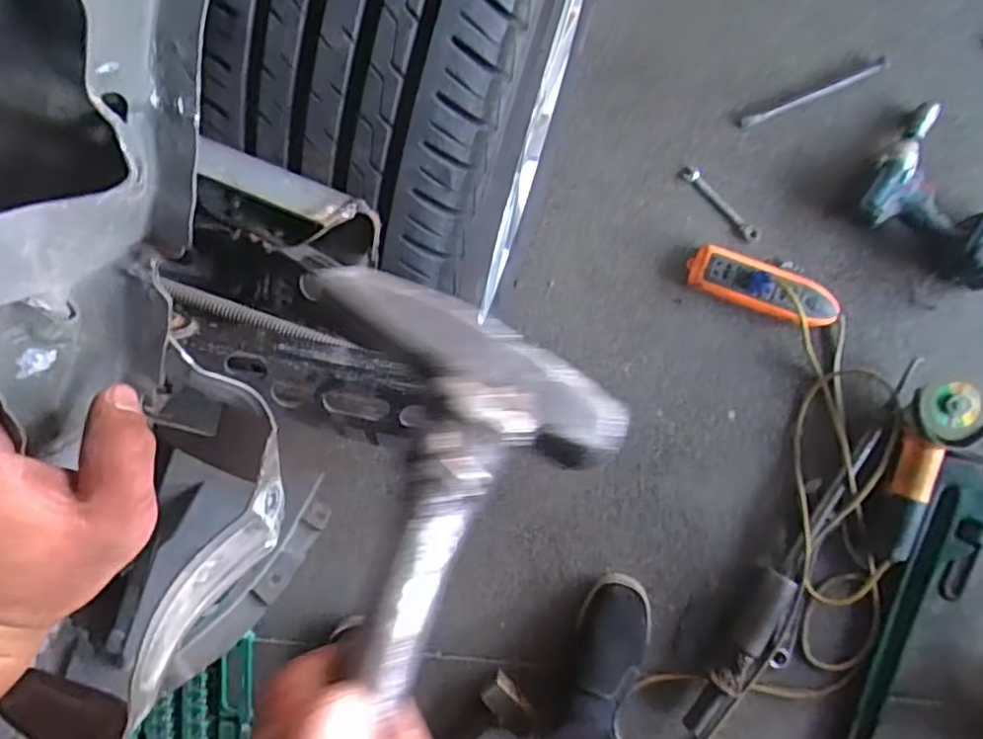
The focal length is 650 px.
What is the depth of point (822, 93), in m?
1.020
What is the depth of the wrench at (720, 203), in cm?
103.0
